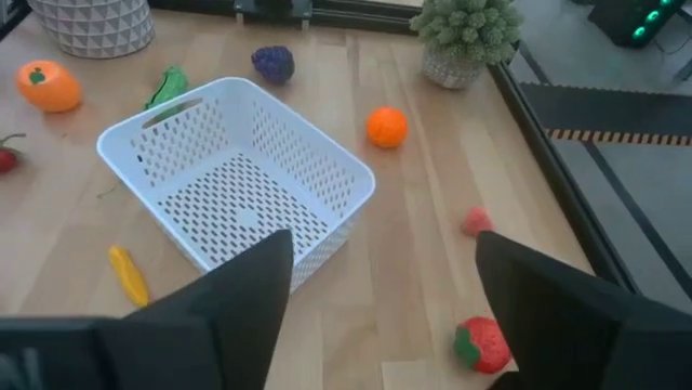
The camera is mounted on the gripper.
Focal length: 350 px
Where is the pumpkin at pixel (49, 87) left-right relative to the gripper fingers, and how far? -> left: 33.2 centimetres
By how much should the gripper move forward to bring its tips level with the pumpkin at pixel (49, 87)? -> 29.5 centimetres
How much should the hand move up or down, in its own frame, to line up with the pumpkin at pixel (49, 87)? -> up: 3.0 centimetres
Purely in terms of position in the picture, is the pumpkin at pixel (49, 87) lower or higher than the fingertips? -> higher
